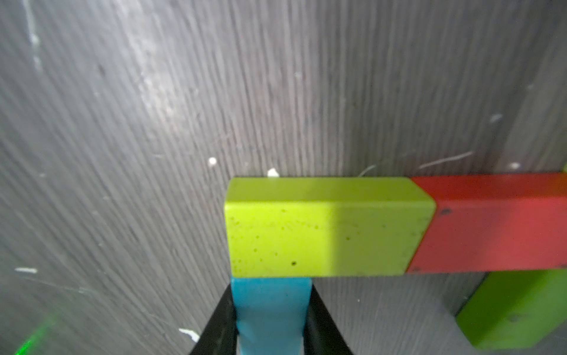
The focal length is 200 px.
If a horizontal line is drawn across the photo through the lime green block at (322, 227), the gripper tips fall below it.
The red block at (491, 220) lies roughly 83 millimetres from the fingertips.
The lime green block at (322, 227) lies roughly 55 millimetres from the fingertips.
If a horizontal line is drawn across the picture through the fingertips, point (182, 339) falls below it.
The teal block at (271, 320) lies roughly 16 millimetres from the fingertips.
